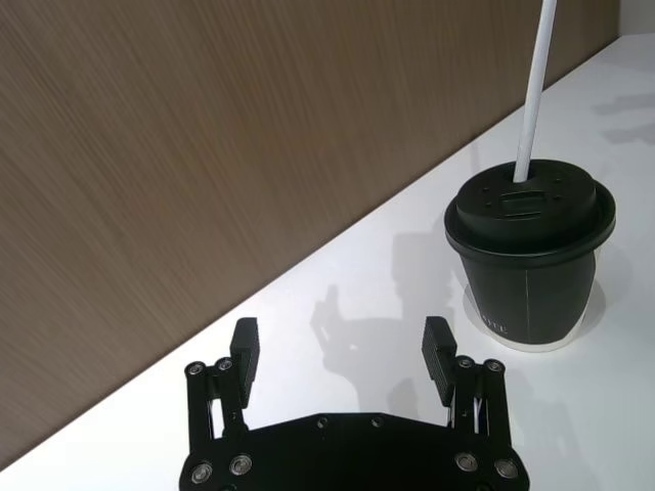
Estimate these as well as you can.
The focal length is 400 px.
**Which has more distance from the camera: the surface at x=412, y=252 or the surface at x=367, y=319?**
Comparing the surface at x=412, y=252 and the surface at x=367, y=319, the more distant object is the surface at x=412, y=252.

**Is the surface at x=469, y=188 more remote from the camera than the surface at x=309, y=49? Return a boolean.**
False

**What distance is the surface at x=402, y=143 from the camera at?**
Relative to the camera, the surface at x=402, y=143 sits at a depth of 45.8 cm.

**Tell me which of the surface at x=321, y=208 and the surface at x=387, y=392 sits nearer to the lens.**
When the surface at x=321, y=208 and the surface at x=387, y=392 are compared by distance to the camera, the closer is the surface at x=387, y=392.

